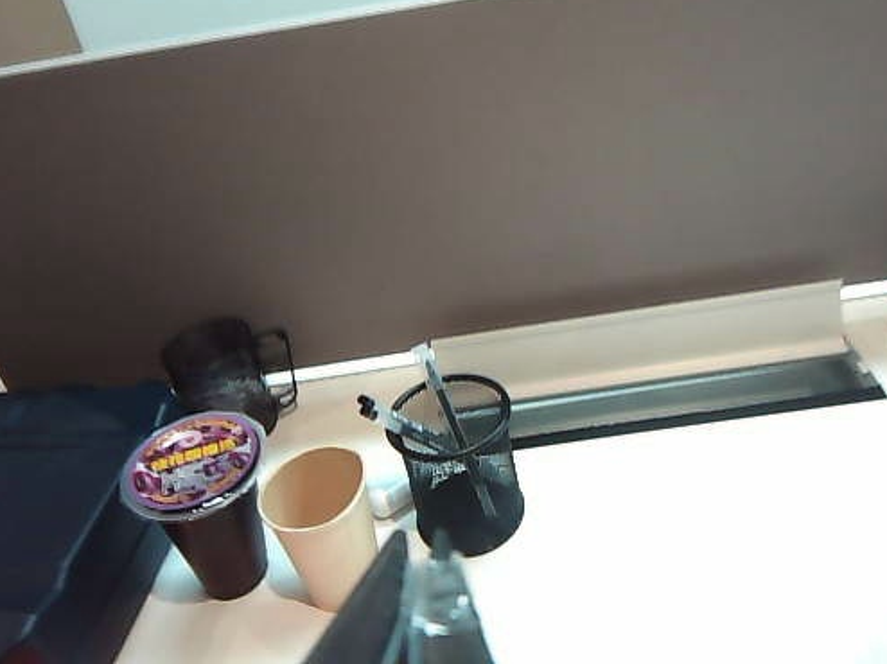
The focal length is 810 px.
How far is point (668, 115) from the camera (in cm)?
66.7
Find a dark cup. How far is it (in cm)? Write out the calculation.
Pixel: (191, 476)
Edge pixels: (189, 418), (196, 575)
Size in pixels = sqrt((196 - 189)**2 + (575 - 418)**2) = 157 px
Real size ~ 10.9 cm
Depth = focal length * real size / size in pixels = 810 * 10.9 / 157 = 56.2 cm
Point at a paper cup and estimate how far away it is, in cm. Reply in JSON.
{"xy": [315, 503], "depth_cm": 57.4}
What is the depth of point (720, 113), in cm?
66.7
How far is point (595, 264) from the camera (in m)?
0.734
